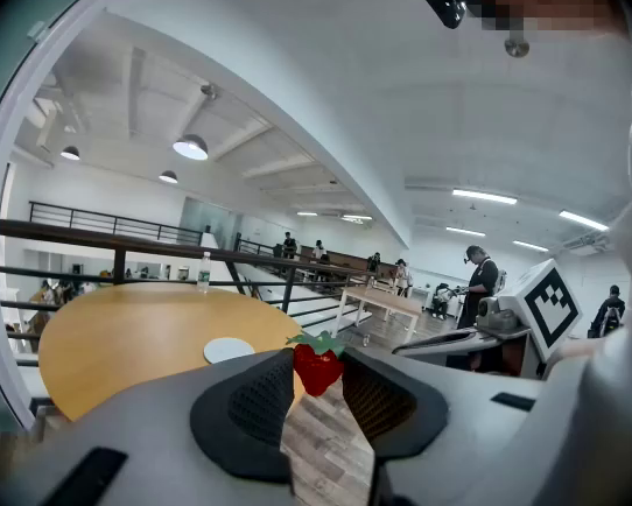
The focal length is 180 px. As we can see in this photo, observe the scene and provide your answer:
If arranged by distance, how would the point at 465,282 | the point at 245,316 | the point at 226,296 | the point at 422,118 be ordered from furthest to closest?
the point at 465,282
the point at 422,118
the point at 226,296
the point at 245,316

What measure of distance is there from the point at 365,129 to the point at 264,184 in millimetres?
5542

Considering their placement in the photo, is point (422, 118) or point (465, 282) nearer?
point (422, 118)

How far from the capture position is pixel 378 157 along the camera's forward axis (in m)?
2.811

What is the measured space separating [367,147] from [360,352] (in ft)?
9.868

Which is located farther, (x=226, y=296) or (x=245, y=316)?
(x=226, y=296)

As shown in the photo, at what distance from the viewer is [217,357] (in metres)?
0.421

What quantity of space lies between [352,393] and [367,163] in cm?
295.8

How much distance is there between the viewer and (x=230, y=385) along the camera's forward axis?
0.164 ft

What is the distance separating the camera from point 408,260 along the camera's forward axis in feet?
19.523

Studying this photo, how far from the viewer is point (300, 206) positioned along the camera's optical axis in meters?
7.207

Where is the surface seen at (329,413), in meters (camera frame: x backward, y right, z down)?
(-1.018, 0.100, 1.192)

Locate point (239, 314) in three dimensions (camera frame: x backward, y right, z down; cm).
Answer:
(-77.7, -36.8, 29.3)

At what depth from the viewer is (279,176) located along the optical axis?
610.7cm

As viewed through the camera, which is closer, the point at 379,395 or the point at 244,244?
the point at 379,395

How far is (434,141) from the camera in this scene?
103.88 inches

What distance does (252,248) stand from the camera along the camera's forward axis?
6.648 metres

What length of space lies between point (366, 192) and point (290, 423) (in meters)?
2.864

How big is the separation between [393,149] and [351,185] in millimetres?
1820

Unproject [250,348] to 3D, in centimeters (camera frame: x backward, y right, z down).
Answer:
(-51.9, -22.0, 31.5)

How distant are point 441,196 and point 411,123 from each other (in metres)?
2.691

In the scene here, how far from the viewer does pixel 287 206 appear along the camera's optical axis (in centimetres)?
756.1

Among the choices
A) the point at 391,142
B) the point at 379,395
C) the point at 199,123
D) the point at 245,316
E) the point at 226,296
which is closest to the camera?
the point at 379,395
